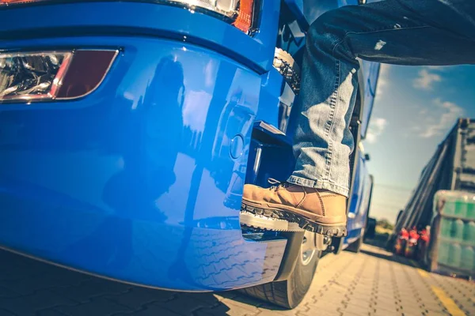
longest extent of the boot sole: 30.4 cm.
the tan leather work boot at [298, 207] real-world length: 29.3 cm.
distance camera to the truck step plate at [267, 223]: 93.2 cm.
real distance the truck step plate at [267, 223] to the tan leather work boot at [298, 207]: 10.3 cm.
